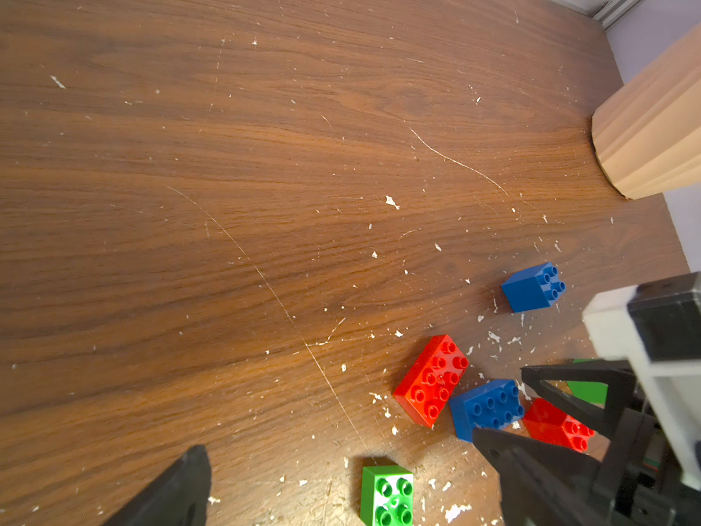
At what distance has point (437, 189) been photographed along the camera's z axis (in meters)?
0.307

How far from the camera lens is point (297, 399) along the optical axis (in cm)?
20.1

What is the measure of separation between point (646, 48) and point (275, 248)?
0.775 meters

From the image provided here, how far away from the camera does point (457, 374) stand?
0.239 metres

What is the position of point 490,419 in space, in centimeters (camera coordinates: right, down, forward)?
(11.6, 12.1, 23.8)

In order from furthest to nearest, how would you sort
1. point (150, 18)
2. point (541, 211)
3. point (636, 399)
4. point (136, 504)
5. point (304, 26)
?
point (541, 211), point (304, 26), point (150, 18), point (636, 399), point (136, 504)

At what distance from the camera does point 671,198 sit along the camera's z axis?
542mm

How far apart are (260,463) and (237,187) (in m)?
0.177

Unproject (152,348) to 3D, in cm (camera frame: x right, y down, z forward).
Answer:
(-11.9, 4.8, 17.5)

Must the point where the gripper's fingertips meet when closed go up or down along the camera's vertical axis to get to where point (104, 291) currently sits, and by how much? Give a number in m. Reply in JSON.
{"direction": "up", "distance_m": 0.040}

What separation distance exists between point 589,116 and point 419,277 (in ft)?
1.458

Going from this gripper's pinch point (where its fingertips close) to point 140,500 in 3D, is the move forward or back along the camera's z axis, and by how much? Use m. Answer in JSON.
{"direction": "back", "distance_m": 0.026}

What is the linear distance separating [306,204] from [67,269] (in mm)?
153

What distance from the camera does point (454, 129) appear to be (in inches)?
13.40

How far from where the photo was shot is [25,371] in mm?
150

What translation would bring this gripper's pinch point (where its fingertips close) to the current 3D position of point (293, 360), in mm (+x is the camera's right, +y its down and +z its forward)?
(-41, 10, 114)

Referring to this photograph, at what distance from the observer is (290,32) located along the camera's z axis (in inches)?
10.85

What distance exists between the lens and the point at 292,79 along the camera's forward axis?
0.264 m

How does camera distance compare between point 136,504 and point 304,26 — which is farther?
point 304,26

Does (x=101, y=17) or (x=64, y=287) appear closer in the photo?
(x=64, y=287)

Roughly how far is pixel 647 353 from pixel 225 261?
0.242 m

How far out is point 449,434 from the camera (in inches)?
9.64

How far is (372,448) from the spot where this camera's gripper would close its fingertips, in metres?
0.144

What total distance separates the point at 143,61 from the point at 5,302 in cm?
16.8

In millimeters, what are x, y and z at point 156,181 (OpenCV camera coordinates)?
(-129, -50, 199)

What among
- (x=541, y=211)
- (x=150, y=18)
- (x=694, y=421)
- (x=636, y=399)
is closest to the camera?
(x=694, y=421)

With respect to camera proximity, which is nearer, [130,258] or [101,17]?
[130,258]
